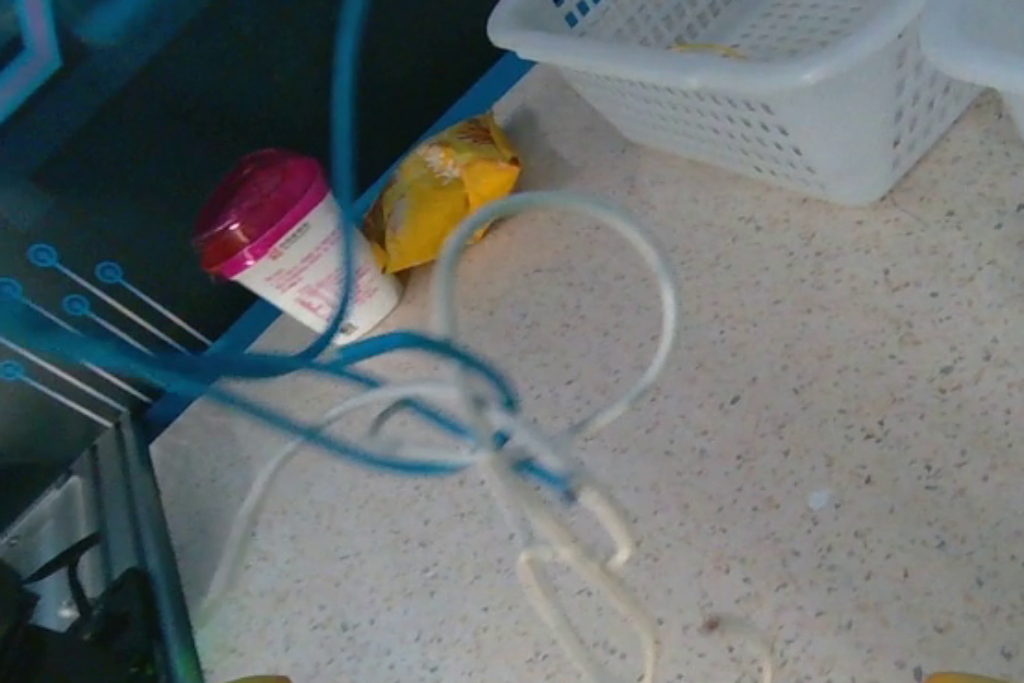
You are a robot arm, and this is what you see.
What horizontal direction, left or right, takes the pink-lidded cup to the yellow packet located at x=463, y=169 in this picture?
right

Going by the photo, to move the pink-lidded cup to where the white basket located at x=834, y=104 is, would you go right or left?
right

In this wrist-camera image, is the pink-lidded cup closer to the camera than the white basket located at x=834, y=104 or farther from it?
farther

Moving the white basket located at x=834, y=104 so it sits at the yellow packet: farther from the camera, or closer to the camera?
farther

